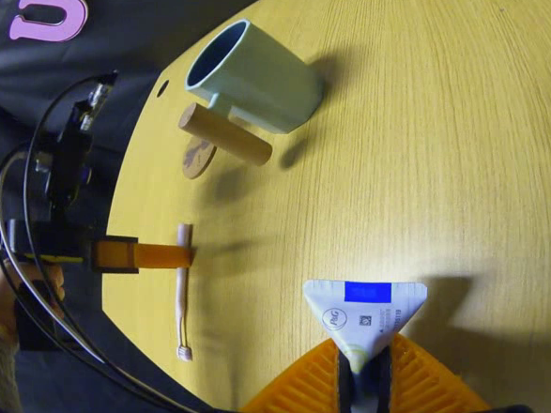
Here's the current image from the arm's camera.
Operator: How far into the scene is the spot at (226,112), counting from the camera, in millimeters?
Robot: 220
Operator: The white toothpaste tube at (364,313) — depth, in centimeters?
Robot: 11.1
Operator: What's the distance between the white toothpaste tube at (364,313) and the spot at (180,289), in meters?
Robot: 0.272
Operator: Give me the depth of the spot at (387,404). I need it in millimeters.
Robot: 73
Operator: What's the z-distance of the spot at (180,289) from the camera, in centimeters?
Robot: 33.1
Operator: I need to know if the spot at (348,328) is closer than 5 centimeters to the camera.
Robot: no
